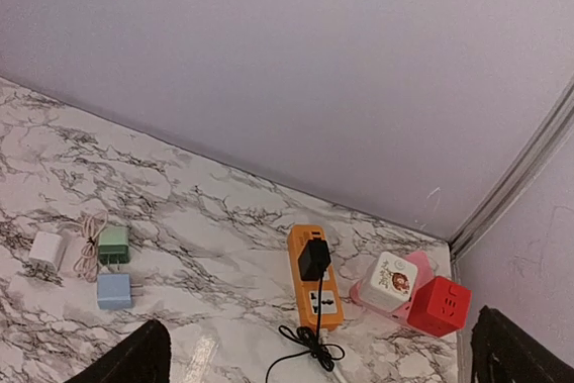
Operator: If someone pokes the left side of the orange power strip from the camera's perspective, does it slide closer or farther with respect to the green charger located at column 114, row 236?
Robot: farther
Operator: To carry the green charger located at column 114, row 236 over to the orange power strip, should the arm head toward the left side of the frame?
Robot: no
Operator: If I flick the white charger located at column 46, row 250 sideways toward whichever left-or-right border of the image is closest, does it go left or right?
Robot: left
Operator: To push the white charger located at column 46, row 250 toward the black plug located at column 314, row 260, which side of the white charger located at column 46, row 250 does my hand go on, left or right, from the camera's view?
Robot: left
